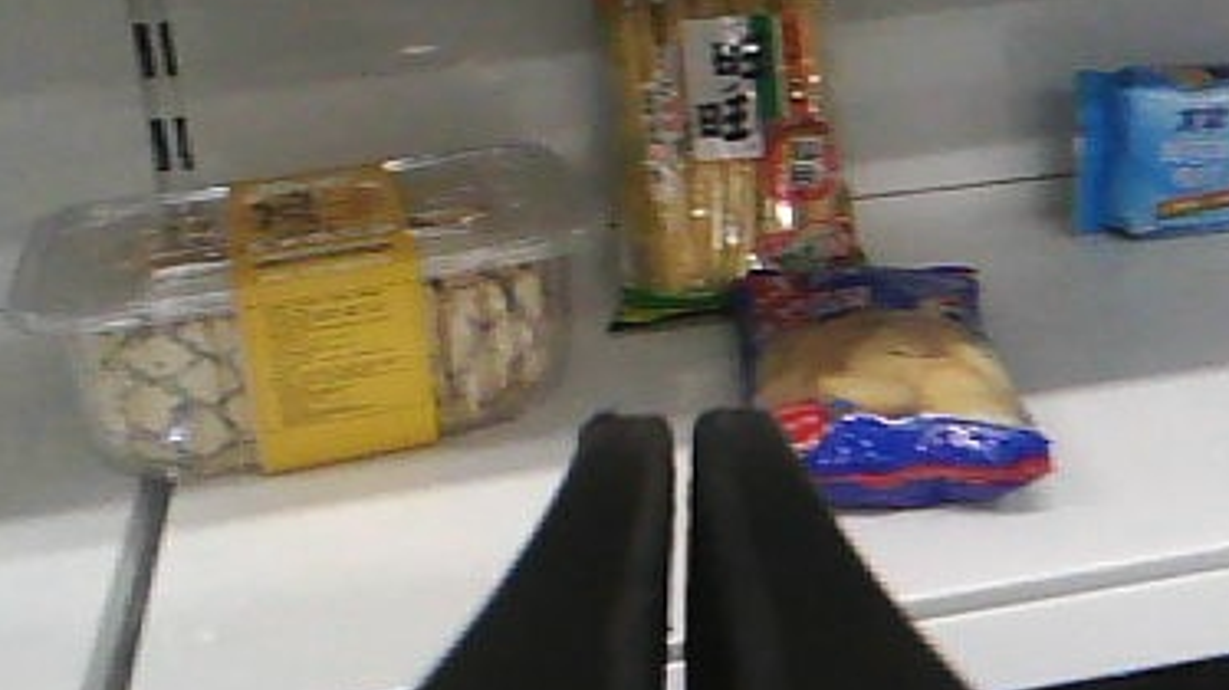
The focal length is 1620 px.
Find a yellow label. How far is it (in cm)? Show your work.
Location: (330, 290)
Edges: (239, 330), (424, 301)
Span in the image = sqrt((424 - 239)^2 + (330 - 301)^2) = 187 px
Physical span: about 7.1 cm
Distance = focal length * physical span / span in the image = 1620 * 7.1 / 187 = 61.5 cm
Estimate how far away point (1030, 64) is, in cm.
89.7
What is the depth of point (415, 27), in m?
0.828
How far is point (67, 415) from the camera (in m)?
0.738
